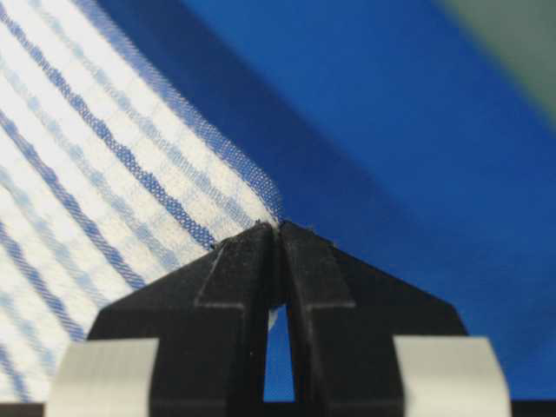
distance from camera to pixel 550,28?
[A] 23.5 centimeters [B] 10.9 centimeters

[A] 23.5 centimeters

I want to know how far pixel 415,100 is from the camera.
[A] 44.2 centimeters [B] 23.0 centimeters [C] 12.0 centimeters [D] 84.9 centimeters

[B] 23.0 centimeters

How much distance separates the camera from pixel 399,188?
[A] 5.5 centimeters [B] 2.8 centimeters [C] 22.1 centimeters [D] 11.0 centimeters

[C] 22.1 centimeters

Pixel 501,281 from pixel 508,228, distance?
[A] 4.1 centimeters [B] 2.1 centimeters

[B] 2.1 centimeters

